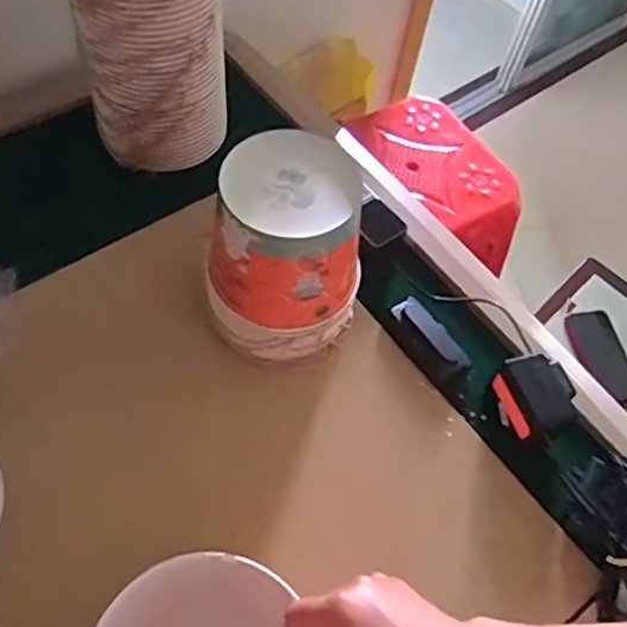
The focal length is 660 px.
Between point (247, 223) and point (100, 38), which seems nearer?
point (247, 223)

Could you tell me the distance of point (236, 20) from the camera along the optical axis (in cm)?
123.9

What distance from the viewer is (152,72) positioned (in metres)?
0.72

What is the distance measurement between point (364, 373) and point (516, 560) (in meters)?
0.23

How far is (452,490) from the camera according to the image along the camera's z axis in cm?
65.2

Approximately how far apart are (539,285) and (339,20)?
777 millimetres

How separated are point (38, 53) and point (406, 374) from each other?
69.1 cm

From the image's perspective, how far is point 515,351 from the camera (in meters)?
0.74

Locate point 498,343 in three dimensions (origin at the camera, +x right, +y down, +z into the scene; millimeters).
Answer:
(205, 33, 746)

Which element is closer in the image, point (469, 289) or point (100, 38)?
point (100, 38)

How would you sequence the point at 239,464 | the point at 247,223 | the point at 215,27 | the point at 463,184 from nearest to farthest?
the point at 247,223
the point at 239,464
the point at 215,27
the point at 463,184

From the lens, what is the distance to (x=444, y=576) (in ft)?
1.99

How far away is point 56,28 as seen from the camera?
2.983 ft

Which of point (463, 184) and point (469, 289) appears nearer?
point (469, 289)

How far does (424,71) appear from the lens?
2441 millimetres

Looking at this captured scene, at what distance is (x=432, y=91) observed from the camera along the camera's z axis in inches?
97.05

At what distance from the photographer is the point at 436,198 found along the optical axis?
1.07 metres

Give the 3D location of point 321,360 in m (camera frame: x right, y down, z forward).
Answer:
(0.008, 0.051, 0.711)

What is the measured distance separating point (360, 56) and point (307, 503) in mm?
1016

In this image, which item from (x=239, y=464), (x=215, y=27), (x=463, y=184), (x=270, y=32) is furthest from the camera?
(x=270, y=32)

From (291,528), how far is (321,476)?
2.25 inches

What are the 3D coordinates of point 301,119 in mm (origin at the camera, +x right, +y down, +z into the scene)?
(-17, -265, 904)

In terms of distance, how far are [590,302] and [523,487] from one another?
612mm
